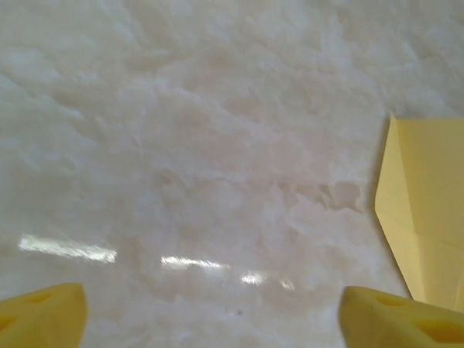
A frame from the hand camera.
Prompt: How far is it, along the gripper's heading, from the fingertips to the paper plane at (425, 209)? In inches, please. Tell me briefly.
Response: That'd be 6.3 in.

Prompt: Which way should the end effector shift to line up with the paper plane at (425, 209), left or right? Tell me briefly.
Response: Confirmed: right.

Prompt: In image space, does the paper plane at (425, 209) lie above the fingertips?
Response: Yes.

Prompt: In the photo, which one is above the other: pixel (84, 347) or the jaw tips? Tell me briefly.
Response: In the photo, the jaw tips are above pixel (84, 347).

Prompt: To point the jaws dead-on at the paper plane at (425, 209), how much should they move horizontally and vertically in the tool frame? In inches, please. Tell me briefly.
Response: It's 7.2 in to the right and 2.3 in down.

